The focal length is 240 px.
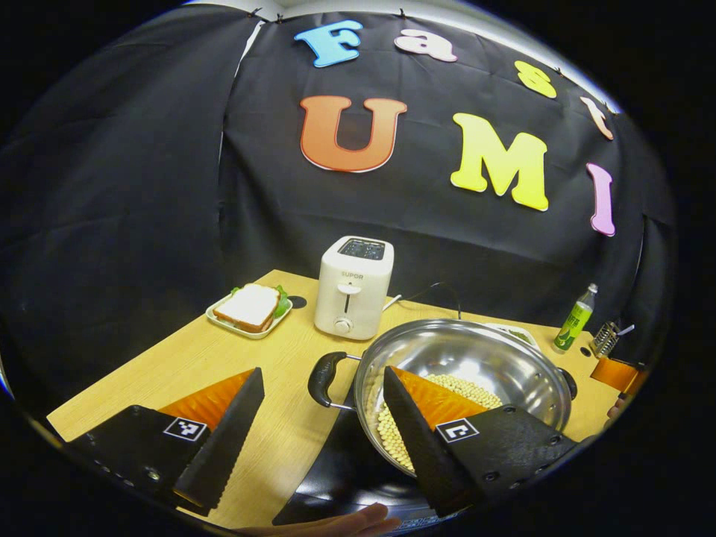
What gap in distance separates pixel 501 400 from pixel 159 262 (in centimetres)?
83.9

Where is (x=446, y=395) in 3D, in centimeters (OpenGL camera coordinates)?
(4.9, -7.6, -10.4)

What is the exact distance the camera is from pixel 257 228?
0.699 meters

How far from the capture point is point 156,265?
495 mm

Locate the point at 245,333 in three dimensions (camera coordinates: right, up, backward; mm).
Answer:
(-188, -126, -355)

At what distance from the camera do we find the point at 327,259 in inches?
15.17

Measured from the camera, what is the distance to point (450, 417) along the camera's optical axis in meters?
0.080

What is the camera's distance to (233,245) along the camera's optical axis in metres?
0.718

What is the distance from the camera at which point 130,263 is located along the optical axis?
1.367ft

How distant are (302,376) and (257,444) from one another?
13.8 centimetres

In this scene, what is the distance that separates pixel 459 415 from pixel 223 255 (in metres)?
0.829

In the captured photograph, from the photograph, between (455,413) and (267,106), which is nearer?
(455,413)

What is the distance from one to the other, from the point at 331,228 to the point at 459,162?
445 mm

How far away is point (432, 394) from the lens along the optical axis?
107mm

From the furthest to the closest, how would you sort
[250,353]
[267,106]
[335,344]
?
[267,106] > [335,344] > [250,353]

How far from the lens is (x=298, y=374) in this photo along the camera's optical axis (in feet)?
0.999

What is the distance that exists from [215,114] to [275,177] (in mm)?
343

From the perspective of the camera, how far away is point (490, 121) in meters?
0.528

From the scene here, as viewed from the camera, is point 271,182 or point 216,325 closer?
point 216,325

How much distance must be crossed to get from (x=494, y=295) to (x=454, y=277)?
0.164m

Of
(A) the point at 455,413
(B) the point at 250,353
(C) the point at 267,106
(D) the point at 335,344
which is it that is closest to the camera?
(A) the point at 455,413

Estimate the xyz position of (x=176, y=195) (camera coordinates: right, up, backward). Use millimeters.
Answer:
(-504, 241, -498)

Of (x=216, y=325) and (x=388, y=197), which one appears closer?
(x=216, y=325)
